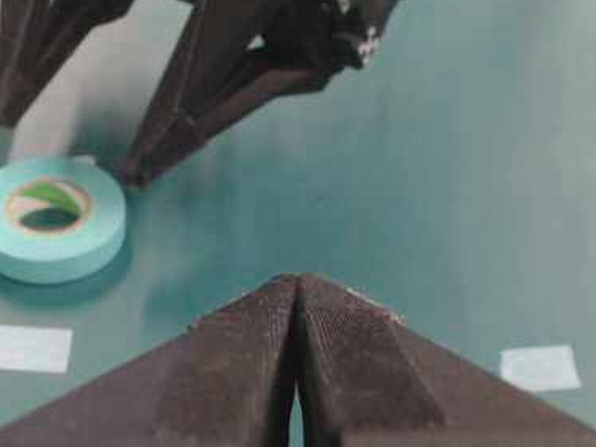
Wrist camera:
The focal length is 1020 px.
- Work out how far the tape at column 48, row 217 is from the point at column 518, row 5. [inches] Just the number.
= 10.2
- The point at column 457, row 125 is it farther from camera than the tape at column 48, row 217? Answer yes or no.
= Yes.
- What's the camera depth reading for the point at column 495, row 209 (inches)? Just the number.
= 15.4
